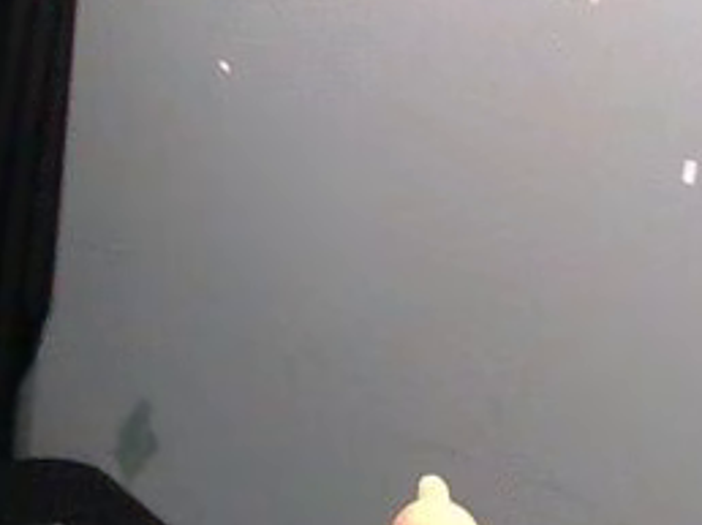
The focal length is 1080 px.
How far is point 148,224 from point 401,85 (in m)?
0.33

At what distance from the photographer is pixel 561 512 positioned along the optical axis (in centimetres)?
57.1

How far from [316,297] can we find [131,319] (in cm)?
26.1

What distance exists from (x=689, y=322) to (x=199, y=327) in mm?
444

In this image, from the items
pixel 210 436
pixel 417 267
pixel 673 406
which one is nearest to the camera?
pixel 673 406

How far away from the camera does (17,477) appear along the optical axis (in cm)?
92.4

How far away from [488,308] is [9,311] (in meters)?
0.60

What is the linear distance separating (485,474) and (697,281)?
0.18 meters

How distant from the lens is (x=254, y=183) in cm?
80.2

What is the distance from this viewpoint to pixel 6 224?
3.419 ft

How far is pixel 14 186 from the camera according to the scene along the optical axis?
3.407 ft

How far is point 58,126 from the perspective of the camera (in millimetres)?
1047

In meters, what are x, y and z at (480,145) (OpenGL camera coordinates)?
(0.076, 0.069, -0.626)

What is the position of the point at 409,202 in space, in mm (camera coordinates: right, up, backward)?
(37, 38, -670)

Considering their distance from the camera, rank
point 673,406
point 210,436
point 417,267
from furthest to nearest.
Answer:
point 210,436 → point 417,267 → point 673,406

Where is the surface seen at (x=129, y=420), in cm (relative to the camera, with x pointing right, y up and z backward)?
(-19.2, -13.7, -93.9)

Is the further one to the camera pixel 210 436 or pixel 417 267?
pixel 210 436

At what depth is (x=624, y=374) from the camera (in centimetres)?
54.3

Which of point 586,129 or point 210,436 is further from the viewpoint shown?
point 210,436

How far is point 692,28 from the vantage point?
1.699 ft

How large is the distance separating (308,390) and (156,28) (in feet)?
1.22

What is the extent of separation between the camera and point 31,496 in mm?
891
